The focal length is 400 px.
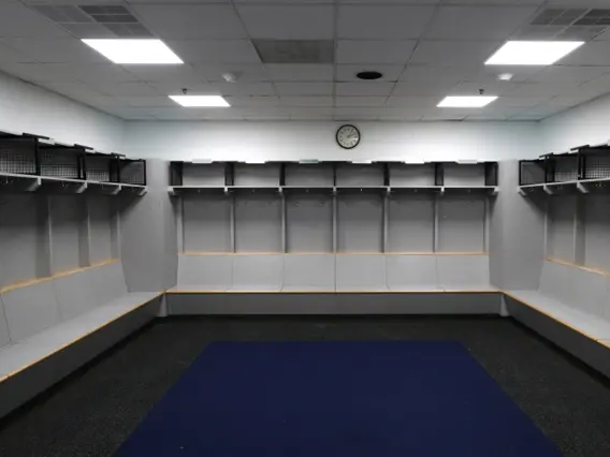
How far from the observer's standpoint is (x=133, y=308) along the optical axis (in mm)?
4513

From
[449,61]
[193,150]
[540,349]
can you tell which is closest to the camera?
[449,61]

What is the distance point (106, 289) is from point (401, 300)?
3606 mm

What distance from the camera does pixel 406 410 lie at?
9.40 ft

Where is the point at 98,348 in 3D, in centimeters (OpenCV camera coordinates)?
(-198, 115, 391)

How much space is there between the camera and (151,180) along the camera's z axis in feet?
17.1

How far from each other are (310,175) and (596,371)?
3856mm

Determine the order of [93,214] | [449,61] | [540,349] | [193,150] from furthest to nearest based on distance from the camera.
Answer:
[193,150] → [93,214] → [540,349] → [449,61]

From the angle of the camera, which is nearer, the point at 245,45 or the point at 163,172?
the point at 245,45

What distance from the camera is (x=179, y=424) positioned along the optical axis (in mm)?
2754

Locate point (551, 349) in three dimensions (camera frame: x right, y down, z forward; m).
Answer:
(2.52, 1.24, 4.03)

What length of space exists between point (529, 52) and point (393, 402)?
2858mm

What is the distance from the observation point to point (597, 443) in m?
2.43

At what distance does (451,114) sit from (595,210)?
1.99 m

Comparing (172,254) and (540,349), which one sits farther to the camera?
(172,254)

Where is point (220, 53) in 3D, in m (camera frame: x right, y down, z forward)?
(-0.64, -1.34, 3.09)

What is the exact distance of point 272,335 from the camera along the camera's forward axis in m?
4.61

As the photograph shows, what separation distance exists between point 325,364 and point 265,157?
3.10 meters

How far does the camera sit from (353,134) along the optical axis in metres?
5.60

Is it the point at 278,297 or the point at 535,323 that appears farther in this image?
the point at 278,297

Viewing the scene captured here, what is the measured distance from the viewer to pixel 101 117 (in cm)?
513

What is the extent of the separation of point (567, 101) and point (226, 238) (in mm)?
4581

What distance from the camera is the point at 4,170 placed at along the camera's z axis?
346 cm
